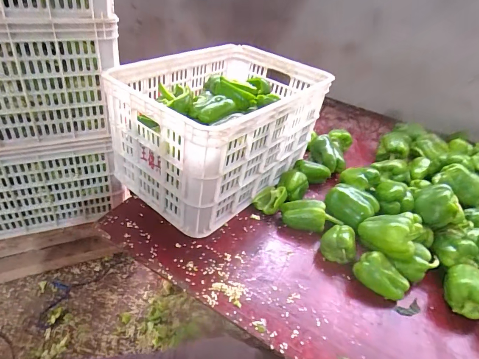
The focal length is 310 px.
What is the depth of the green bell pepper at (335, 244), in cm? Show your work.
Edge pixels: (338, 224), (338, 263)
Real size ≈ 8.7 cm
Size in the image = 263 − 224 = 39 px
Depth = focal length × real size / size in the image = 310 × 8.7 / 39 = 69.2 cm
